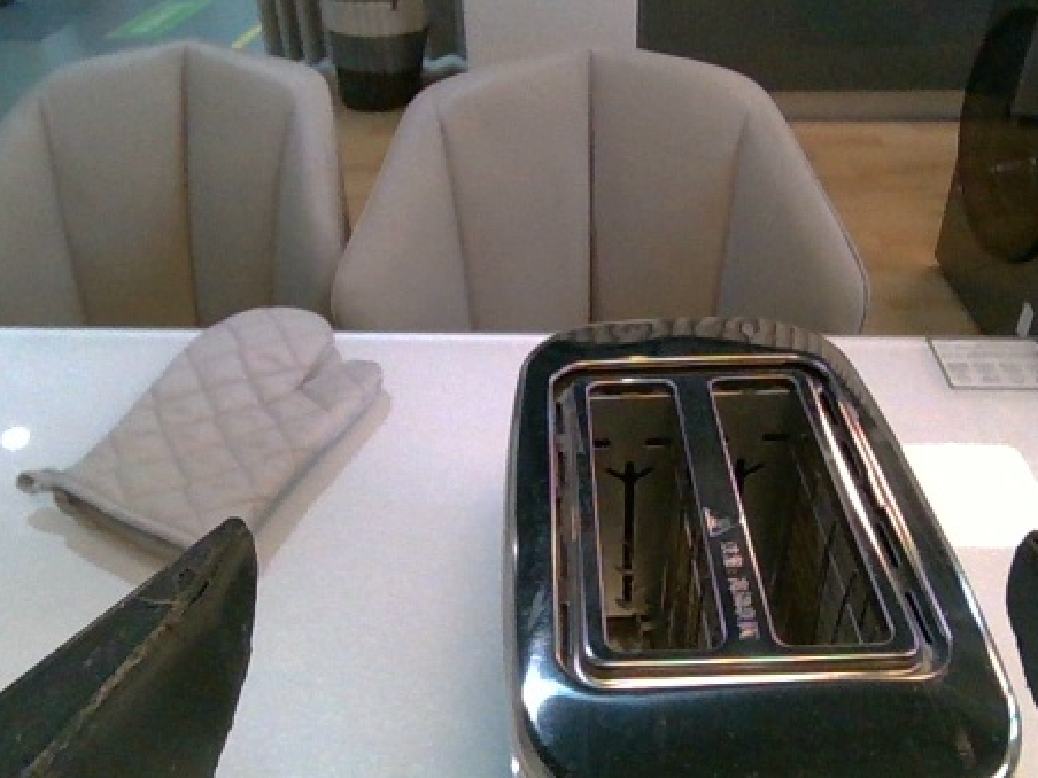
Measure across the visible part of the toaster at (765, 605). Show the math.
True size ≈ 15.1 cm
Endpoints: (506, 605), (974, 605)
Size in the image = 974 − 506 = 468 px
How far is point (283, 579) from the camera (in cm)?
55.2
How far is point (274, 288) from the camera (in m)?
0.95
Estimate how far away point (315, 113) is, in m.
0.92
